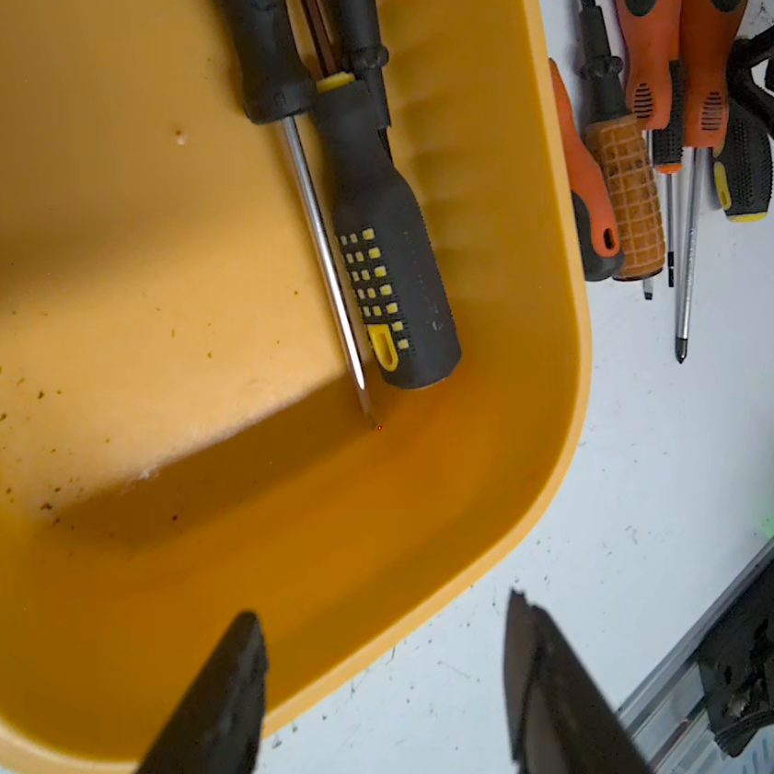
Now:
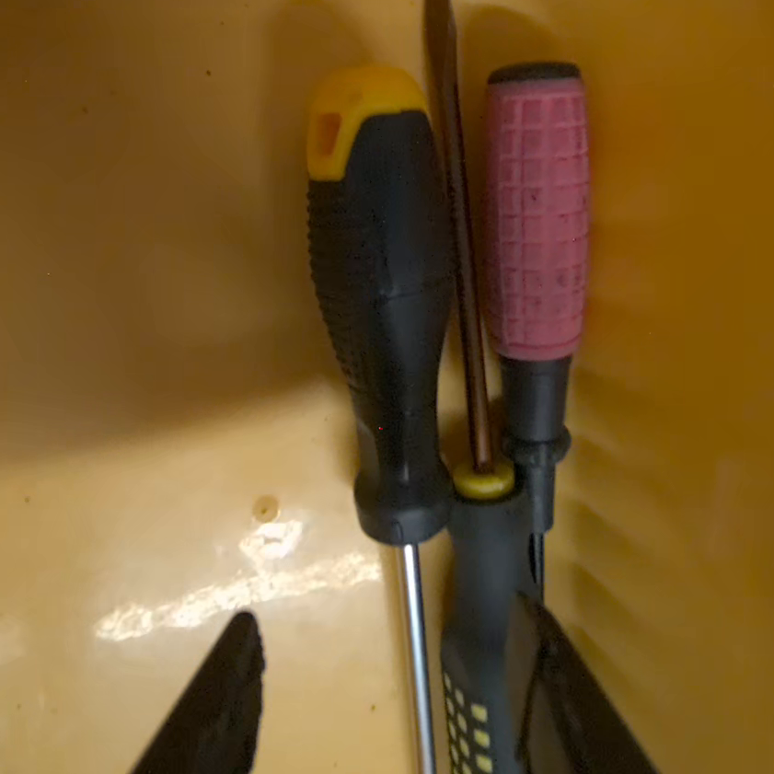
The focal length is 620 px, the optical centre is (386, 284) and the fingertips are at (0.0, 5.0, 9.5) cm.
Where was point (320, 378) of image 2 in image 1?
[196, 24]
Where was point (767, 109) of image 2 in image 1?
out of view
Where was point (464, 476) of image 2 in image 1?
[319, 78]
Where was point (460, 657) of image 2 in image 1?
[346, 204]
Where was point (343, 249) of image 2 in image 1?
out of view
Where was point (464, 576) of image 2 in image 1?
[334, 150]
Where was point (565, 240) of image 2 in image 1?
out of view
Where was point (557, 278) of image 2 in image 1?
out of view
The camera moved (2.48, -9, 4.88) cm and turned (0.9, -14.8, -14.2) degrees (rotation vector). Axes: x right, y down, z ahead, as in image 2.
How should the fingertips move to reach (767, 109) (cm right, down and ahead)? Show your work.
Match in image 1: out of view, so can't triangulate
Estimated depth ≈ 8.6 cm
Right of the camera = (x - centre x) · depth / focal length = (767 - 386) · 8.6 / 620 = 5.3 cm
Down from the camera = (y - centre y) · depth / focal length = (109 - 284) · 8.6 / 620 = -2.4 cm
Offset = (right, down, depth) - fingertips = (5.3, -2.4, 8.6) - (0.0, 5.0, 9.5) = (5.3, -7.4, -0.9) cm
Between the fingers? no
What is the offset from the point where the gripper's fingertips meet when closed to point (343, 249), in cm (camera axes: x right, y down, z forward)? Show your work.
Match in image 1: out of view, so can't triangulate
Estimated depth ≈ 11.1 cm
Right of the camera = (x - centre x) · depth / focal length = (343 - 386) · 11.1 / 620 = -0.8 cm
Down from the camera = (y - centre y) · depth / focal length = (249 - 284) · 11.1 / 620 = -0.6 cm
Offset = (right, down, depth) - fingertips = (-0.8, -0.6, 11.1) - (0.0, 5.0, 9.5) = (-0.8, -5.6, 1.6) cm
Between the fingers? no
